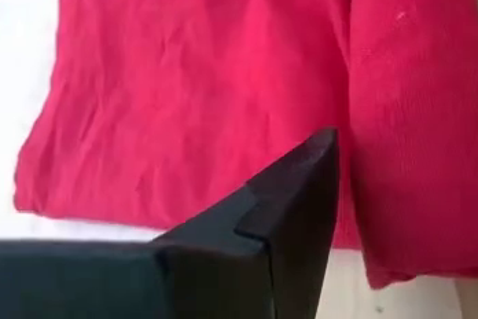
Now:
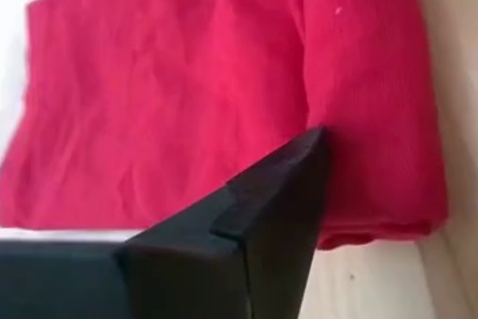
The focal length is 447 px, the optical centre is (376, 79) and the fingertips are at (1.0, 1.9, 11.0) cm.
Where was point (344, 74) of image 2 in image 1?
[390, 89]
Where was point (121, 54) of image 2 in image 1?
[148, 43]
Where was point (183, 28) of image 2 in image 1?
[213, 22]
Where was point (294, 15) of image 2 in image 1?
[333, 18]
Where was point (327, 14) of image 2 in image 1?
[378, 19]
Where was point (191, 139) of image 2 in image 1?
[215, 138]
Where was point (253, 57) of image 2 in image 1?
[286, 58]
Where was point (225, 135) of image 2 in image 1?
[252, 137]
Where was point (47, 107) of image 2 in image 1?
[71, 91]
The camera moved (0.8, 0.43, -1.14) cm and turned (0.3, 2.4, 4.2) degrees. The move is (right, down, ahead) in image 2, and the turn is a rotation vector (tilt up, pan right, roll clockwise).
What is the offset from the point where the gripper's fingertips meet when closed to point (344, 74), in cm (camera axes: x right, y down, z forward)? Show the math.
Match in image 1: (390, 89)
Lens distortion: small
Corrected for the turn = (390, 89) rotated by (-0.3, -2.4, -4.2) degrees = (372, 91)
Shift in x = 372 - 344 = 28 px
Pixels from centre = 372 - 376 = -4 px
Depth = (focal length · move right - pixels from centre · move ahead) / shift = (447 · 0.8 - (-4) · (-1.14)) / 28 = (357.6 - 4.56) / 28 = 353.04 / 28 = 12.6 cm
Right of the camera = (x - centre x) · depth / focal length = (344 - 376) · 12.6 / 447 = -0.9 cm
Down from the camera = (y - centre y) · depth / focal length = (74 - 79) · 12.6 / 447 = -0.1 cm
From the fingertips = (right, down, depth) - fingertips = (-0.9, -0.1, 12.6) - (1.0, 1.9, 11.0) = (-1.9, -2.0, 1.6) cm
Would closing now pinch that exact spot? no
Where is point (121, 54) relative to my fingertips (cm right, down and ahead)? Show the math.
Match in image 1: (148, 43)
Lens distortion: small
Corrected for the turn = (148, 43) rotated by (-0.3, -2.4, -4.2) degrees = (122, 62)
Shift in y = 62 - 54 = 8 px, too small to triangulate
Depth ≈ 21.2 cm
Right of the camera = (x - centre x) · depth / focal length = (121 - 376) · 21.2 / 447 = -12.1 cm
Down from the camera = (y - centre y) · depth / focal length = (54 - 79) · 21.2 / 447 = -1.2 cm
From the fingertips = (right, down, depth) - fingertips = (-12.1, -1.2, 21.2) - (1.0, 1.9, 11.0) = (-13.1, -3.1, 10.2) cm
Would closing now pinch that exact spot? no
